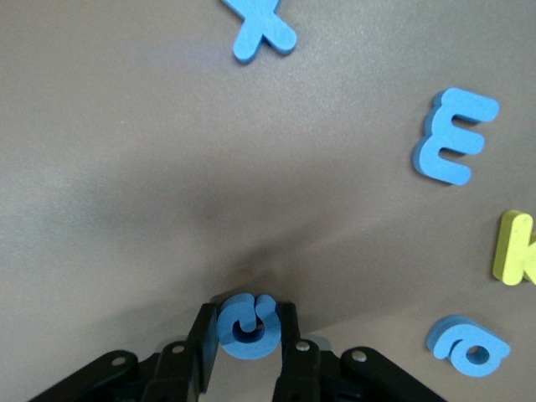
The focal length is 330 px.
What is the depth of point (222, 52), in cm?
13.2
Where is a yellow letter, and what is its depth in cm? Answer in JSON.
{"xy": [517, 249], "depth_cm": 14.1}
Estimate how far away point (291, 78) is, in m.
0.134
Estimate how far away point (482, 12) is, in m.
0.128
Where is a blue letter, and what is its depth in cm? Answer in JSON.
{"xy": [244, 325], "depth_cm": 14.7}
